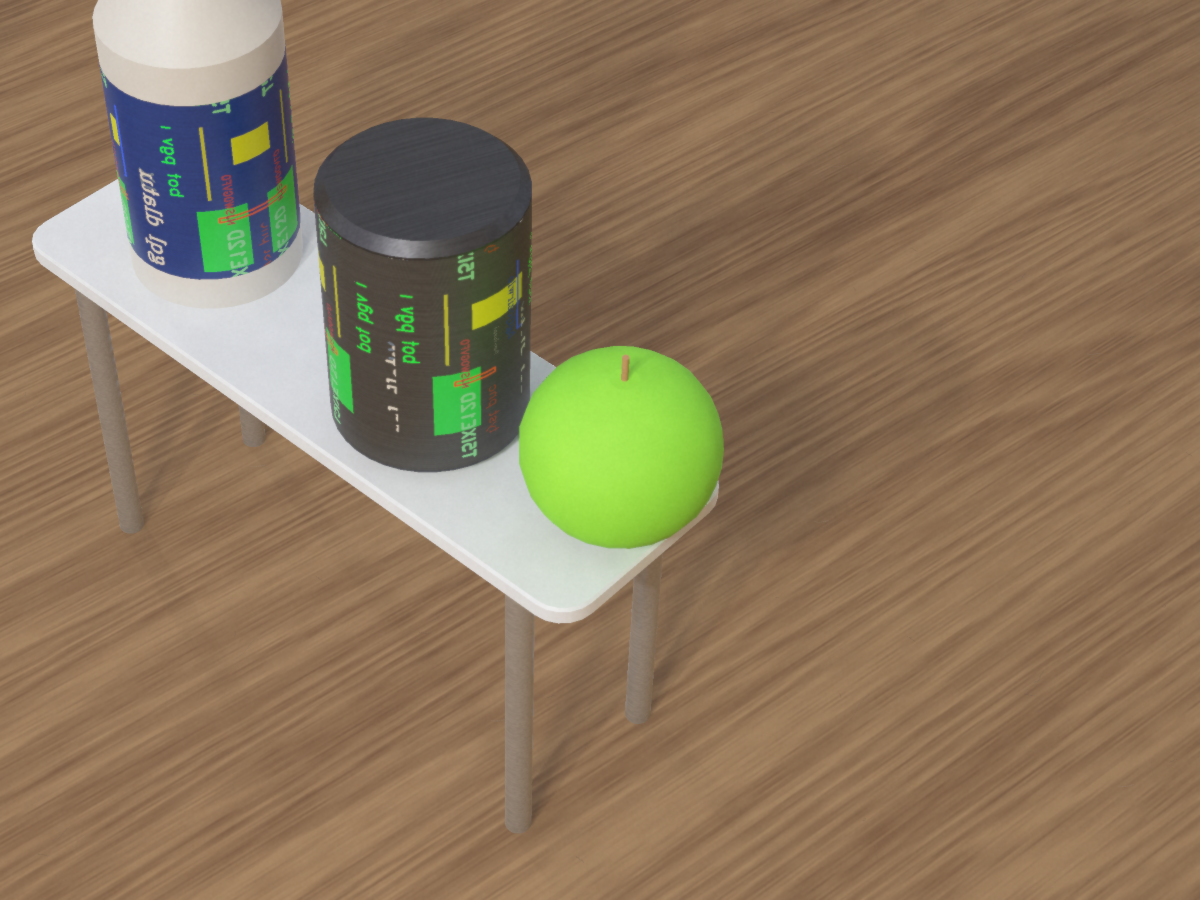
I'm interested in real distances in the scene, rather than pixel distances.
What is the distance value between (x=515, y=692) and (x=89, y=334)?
0.784 ft

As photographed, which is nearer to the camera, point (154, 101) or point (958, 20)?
point (154, 101)

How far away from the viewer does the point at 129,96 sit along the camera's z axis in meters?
0.78

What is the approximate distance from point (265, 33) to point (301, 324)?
0.12m

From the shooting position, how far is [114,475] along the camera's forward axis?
951mm

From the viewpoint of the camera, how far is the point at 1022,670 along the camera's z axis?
0.94m

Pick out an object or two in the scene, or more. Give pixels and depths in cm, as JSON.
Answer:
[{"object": "can", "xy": [426, 292], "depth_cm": 72.4}]

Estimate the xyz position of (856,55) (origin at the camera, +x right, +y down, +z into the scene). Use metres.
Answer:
(0.147, -0.226, 1.247)

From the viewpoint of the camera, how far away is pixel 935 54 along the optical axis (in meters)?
1.25

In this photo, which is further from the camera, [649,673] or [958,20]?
[958,20]

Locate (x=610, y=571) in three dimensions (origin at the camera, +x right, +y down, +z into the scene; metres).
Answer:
(0.004, 0.042, 0.761)

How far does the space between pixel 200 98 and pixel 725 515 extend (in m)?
0.34

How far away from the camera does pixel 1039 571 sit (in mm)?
978

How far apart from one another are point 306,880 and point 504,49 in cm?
55.7

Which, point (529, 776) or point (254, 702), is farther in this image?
point (254, 702)

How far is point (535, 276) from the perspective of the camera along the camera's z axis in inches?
43.55

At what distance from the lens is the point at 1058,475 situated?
3.347 feet

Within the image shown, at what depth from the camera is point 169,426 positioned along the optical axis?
40.33 inches
